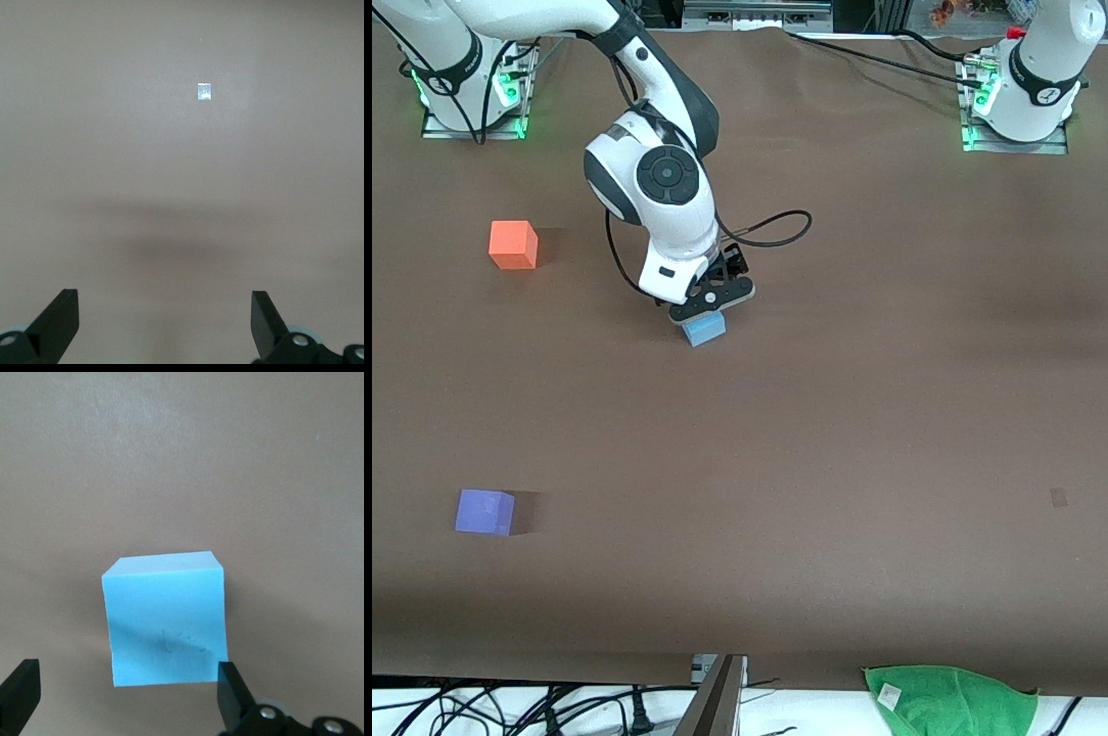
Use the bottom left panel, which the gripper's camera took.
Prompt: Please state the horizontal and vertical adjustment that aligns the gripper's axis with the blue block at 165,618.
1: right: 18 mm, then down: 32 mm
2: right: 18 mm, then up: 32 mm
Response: 2

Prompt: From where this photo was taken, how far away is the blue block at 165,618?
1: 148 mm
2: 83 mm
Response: 1

